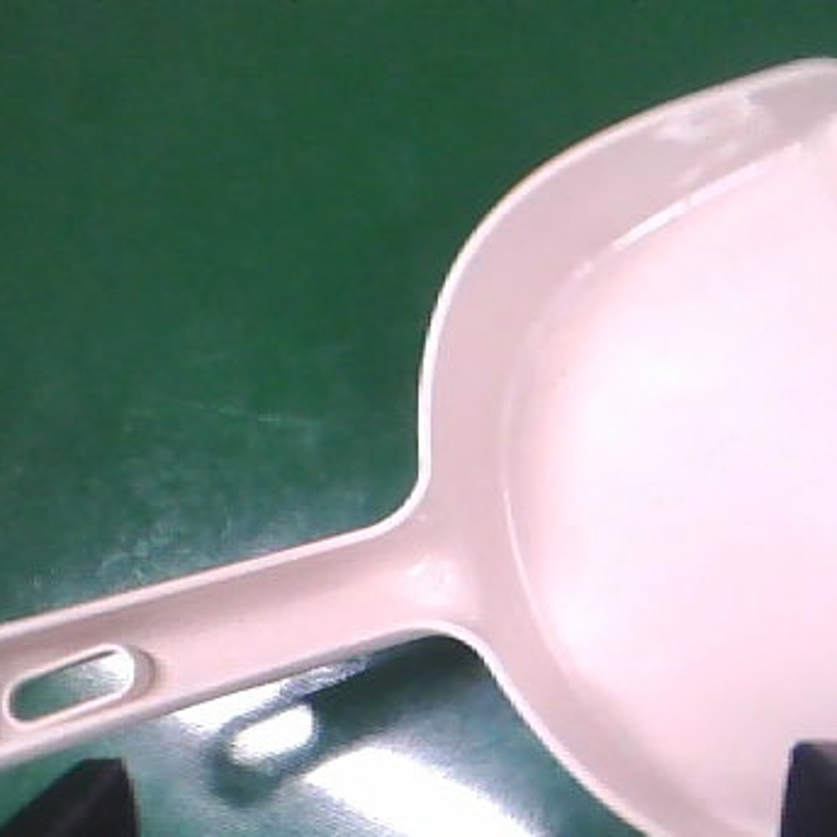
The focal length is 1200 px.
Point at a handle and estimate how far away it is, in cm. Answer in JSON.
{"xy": [181, 643], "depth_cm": 28.8}
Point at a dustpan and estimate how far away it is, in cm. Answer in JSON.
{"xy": [748, 500], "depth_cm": 34.9}
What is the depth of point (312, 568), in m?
0.290
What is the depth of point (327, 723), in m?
0.355
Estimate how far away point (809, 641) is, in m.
0.337
